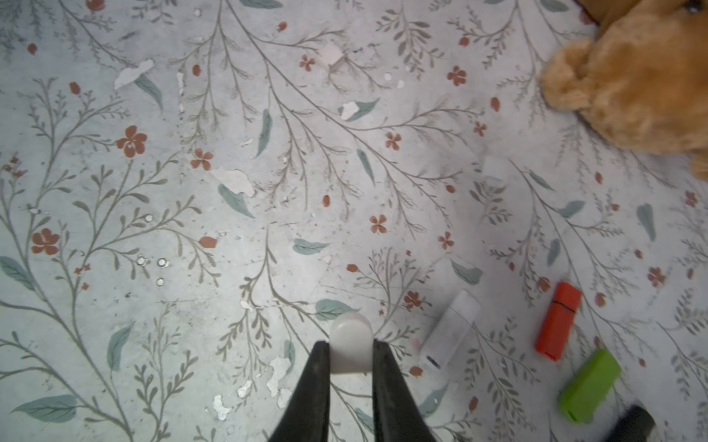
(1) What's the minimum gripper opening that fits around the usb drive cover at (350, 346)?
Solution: Approximately 0.6 inches.
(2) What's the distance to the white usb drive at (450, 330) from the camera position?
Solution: Approximately 6.9 inches.
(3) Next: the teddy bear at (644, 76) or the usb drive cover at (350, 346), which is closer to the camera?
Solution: The usb drive cover.
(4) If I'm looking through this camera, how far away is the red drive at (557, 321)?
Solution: Approximately 7.4 inches.
